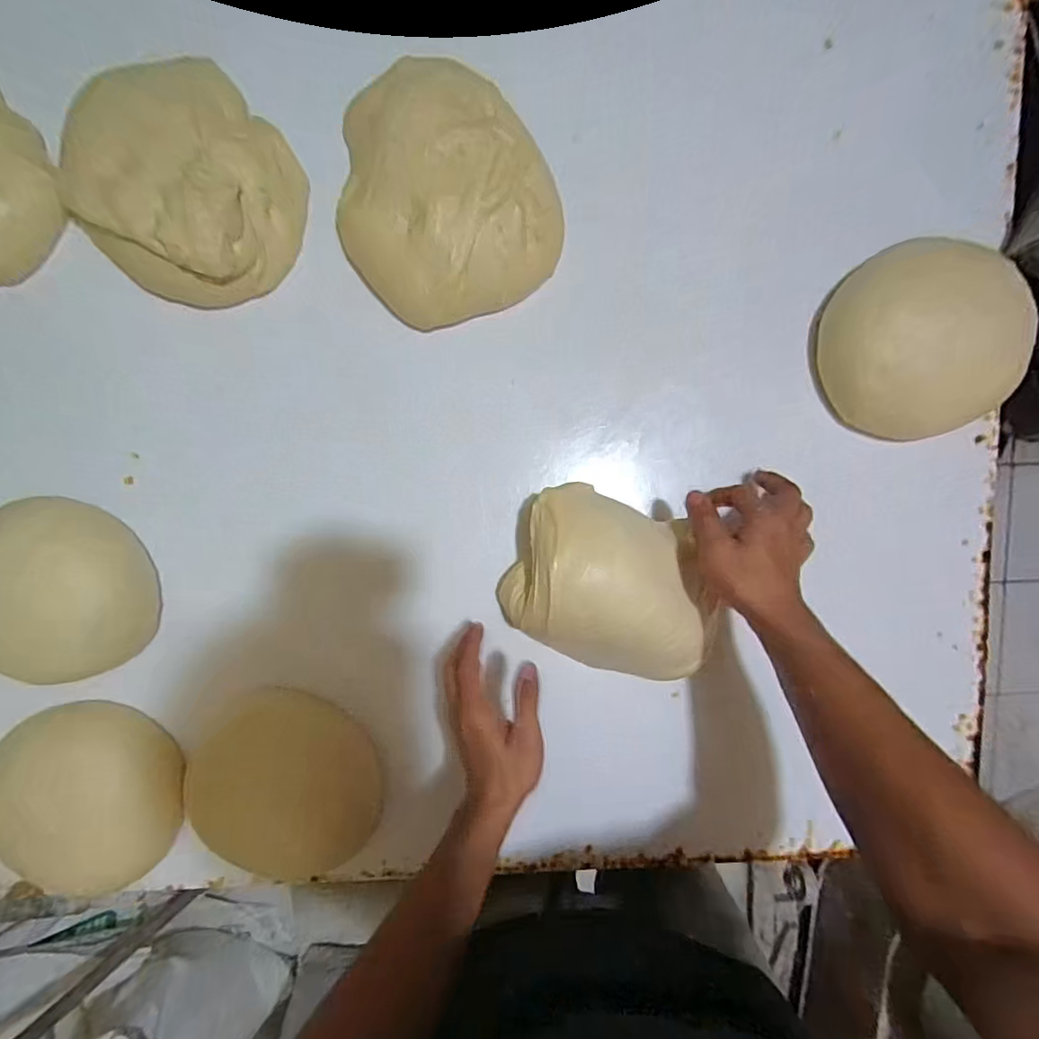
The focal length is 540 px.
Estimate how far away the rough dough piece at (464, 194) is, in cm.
48.5
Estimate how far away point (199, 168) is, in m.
0.445
